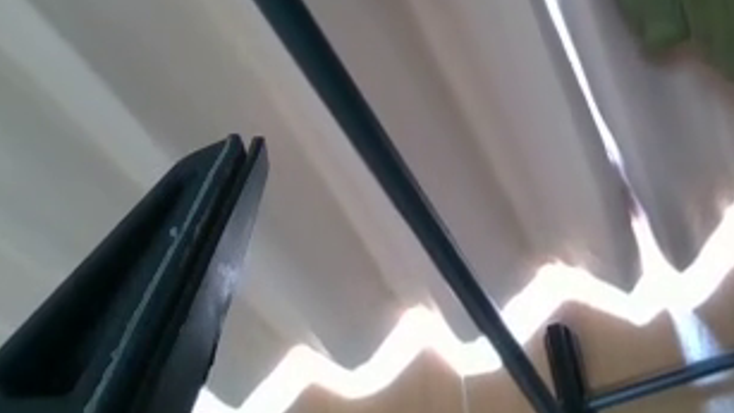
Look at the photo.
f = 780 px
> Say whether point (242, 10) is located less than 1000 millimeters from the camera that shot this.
yes
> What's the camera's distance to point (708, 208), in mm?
909 millimeters
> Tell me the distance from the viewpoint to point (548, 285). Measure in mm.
1037 millimeters
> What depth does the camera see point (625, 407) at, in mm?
914 millimeters
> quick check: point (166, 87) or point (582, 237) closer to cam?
point (166, 87)
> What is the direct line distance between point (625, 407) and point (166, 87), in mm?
630 millimeters
